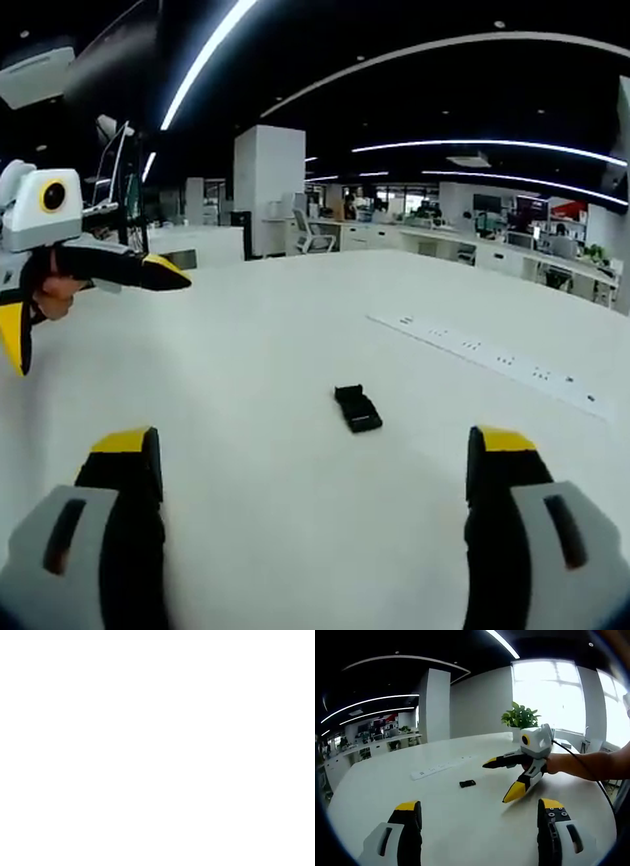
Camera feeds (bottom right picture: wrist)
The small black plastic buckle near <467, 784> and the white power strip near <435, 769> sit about 15.6 cm from each other.
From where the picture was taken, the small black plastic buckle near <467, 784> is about 26.3 cm away.
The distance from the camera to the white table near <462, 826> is 14.1 cm.
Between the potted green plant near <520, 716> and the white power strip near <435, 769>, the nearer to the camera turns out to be the white power strip.
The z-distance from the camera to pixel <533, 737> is 20.4 cm.
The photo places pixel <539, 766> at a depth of 19.4 cm.
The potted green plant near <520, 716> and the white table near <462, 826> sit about 91.7 cm from each other.
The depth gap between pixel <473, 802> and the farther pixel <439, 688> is 193.3 cm.
